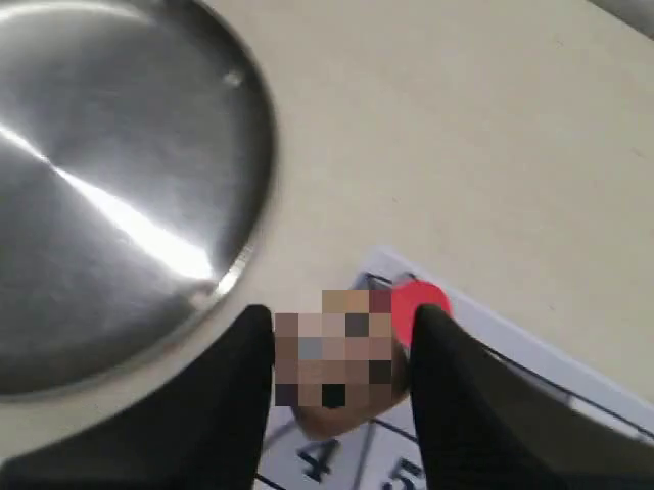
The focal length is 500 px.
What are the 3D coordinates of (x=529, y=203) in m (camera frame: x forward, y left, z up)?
(0.324, -0.131, 0.013)

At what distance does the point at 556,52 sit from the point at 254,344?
34.5 cm

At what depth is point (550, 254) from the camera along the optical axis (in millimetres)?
317

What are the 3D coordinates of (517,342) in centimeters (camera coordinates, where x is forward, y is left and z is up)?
(30.1, -11.4, -7.0)

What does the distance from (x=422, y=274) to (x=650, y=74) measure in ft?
0.744

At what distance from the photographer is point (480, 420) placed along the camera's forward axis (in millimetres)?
70

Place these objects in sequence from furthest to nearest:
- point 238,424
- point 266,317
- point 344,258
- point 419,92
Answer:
point 419,92
point 344,258
point 266,317
point 238,424

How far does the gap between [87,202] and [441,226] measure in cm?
21.1

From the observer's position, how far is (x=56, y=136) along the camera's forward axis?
0.299 metres

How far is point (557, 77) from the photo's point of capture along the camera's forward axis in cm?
35.1

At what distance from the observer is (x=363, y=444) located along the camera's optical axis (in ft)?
0.911

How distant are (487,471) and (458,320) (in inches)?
9.50

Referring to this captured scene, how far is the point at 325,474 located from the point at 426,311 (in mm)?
198

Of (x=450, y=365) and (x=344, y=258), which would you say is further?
(x=344, y=258)

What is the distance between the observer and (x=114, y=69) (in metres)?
0.313

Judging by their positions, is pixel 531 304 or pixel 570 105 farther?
pixel 570 105

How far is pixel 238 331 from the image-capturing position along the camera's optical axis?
101 millimetres

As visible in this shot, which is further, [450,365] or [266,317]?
[266,317]

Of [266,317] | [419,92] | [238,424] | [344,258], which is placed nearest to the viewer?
[238,424]

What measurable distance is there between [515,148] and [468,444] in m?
0.289

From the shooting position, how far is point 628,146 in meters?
0.343

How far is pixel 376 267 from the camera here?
302mm

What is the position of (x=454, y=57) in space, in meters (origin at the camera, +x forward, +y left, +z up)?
(0.347, -0.088, 0.114)
